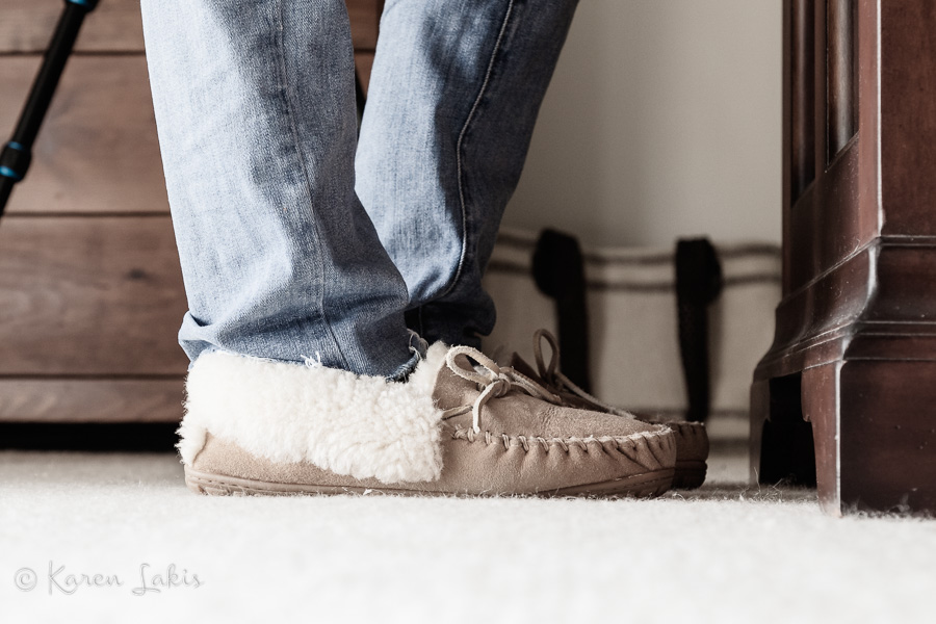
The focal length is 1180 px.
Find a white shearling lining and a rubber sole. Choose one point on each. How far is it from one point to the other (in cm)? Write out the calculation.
White shearling lining: at (317, 415), depth ≈ 62.6 cm
Rubber sole: at (260, 487), depth ≈ 63.7 cm
Gap in the image plane ≈ 5.1 cm
Depth gap = 63.7 - 62.6 = 1.1 cm
Distance = sqrt(gap in the image plane^2 + depth gap^2) = sqrt(5.1^2 + 1.1^2) = 5.2 cm
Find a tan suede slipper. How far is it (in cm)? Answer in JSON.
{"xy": [408, 435], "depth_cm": 62.6}
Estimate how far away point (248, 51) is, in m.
0.600
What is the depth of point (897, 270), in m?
0.569
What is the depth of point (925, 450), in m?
0.549
